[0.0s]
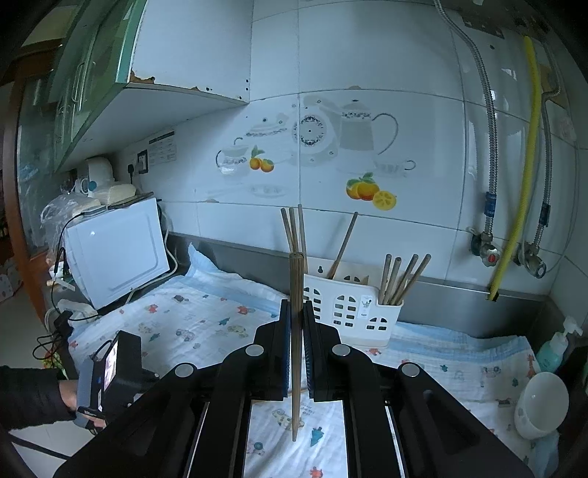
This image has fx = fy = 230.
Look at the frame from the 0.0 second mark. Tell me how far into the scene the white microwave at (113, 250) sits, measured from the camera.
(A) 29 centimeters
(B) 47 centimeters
B
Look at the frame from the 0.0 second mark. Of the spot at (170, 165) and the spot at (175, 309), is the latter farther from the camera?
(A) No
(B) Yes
A
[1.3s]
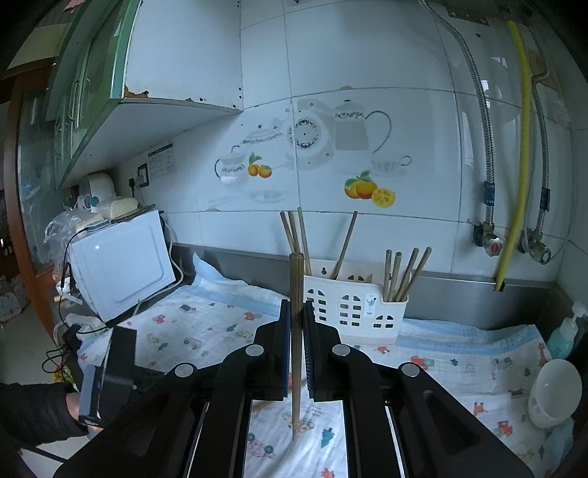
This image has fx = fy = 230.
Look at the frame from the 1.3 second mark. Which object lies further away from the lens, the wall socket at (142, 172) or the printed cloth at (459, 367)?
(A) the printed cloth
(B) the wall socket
B
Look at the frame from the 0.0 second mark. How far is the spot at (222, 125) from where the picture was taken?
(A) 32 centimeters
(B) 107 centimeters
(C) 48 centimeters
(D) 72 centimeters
C
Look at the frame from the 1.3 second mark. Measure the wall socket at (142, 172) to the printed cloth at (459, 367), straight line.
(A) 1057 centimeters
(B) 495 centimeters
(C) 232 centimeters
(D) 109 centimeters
D
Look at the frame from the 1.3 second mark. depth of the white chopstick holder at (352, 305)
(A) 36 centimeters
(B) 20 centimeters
A
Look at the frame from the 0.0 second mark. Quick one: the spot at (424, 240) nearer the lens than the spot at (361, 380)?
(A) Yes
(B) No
B
